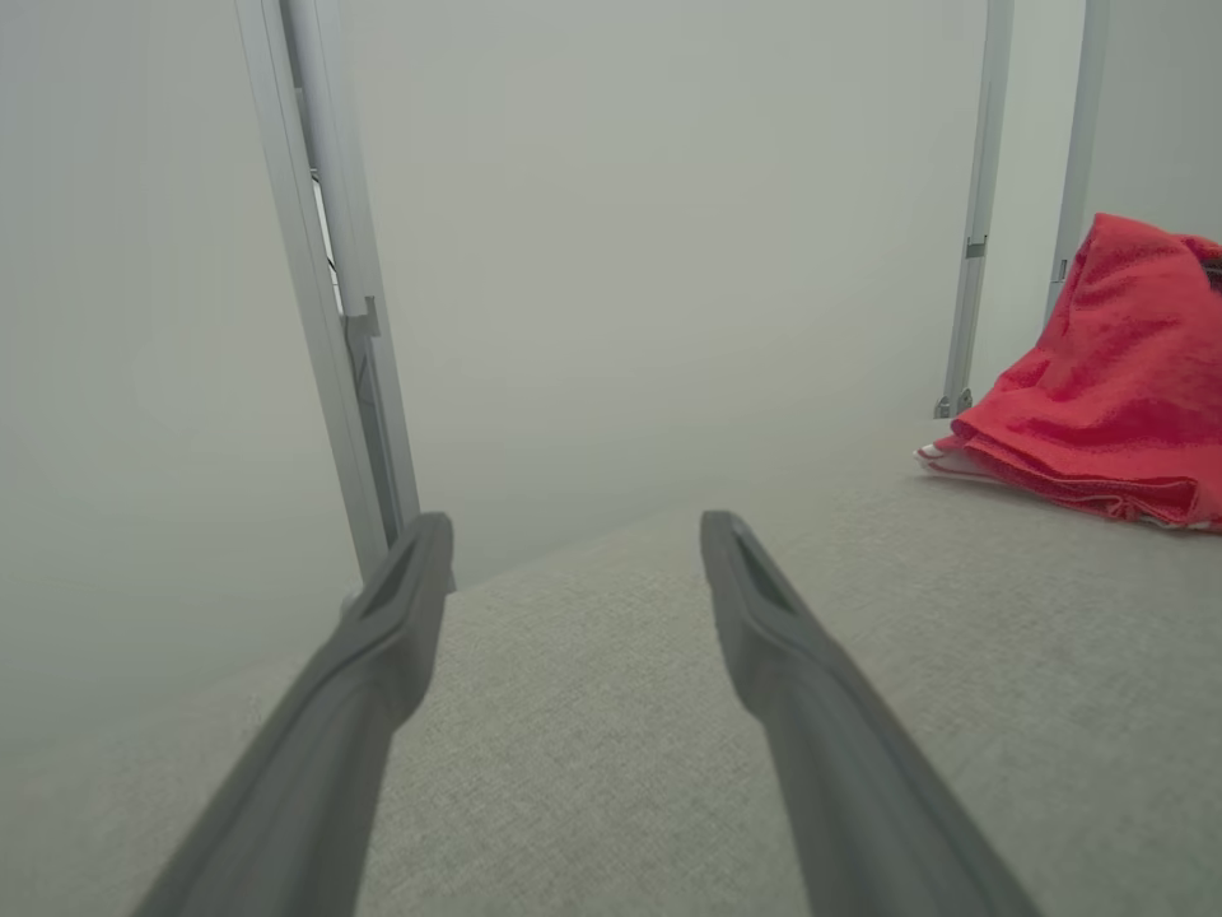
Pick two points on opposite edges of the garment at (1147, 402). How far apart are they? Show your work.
Actual size ≈ 16.0 cm
Edge pixels: (1121, 519), (1185, 236)
Size in the image = √((1185 - 1121)² + (519 - 236)²) = 290 px
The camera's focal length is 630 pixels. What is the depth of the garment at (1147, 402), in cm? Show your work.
Depth = focal length × actual size / size in the image = 630 × 16.0 / 290 = 34.8 cm
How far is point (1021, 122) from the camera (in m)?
0.921
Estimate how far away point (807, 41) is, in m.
0.728
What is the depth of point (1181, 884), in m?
0.149
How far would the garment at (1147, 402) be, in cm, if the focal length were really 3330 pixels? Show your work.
Depth = focal length × actual size / size in the image = 3330 × 16.0 / 290 = 183.7 cm
